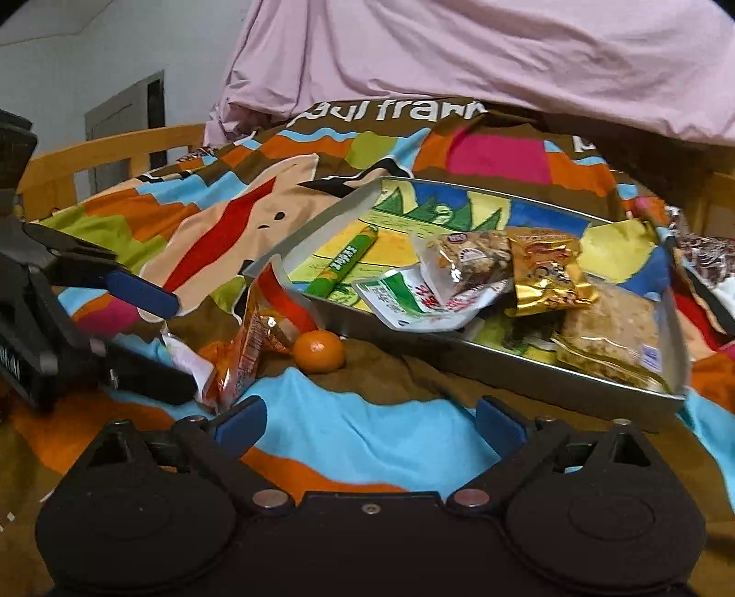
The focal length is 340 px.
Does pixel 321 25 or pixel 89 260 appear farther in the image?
pixel 321 25

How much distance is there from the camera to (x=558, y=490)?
0.05 meters

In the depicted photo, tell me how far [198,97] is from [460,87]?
43.28 inches

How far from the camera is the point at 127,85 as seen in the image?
109.6cm

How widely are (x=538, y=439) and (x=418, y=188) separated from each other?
1.290ft

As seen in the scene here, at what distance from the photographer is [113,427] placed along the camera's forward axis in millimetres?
67

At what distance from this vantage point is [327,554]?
41 millimetres

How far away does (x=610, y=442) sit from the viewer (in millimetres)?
67

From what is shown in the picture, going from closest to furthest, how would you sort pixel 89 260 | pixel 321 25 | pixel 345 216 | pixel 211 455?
pixel 211 455 → pixel 89 260 → pixel 345 216 → pixel 321 25

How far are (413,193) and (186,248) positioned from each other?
0.948ft

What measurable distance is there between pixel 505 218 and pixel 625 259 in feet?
0.49

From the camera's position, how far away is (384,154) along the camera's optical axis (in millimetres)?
466

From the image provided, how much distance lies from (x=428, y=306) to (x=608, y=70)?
21.23 inches

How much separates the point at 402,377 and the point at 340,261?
5.66 inches

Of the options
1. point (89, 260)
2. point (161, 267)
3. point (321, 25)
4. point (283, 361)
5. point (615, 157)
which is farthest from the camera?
point (321, 25)

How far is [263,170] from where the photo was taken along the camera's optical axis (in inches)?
18.50

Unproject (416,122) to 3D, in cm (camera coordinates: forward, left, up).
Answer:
(48.9, -7.4, 31.3)

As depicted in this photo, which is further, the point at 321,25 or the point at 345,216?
the point at 321,25

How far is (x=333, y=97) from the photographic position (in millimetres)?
656

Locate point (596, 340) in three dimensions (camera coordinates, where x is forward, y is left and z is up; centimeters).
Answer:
(17.9, -13.9, -1.5)

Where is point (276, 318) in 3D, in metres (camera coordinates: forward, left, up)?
(0.227, 0.064, -0.001)

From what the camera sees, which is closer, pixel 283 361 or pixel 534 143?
pixel 283 361

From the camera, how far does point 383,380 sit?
210mm
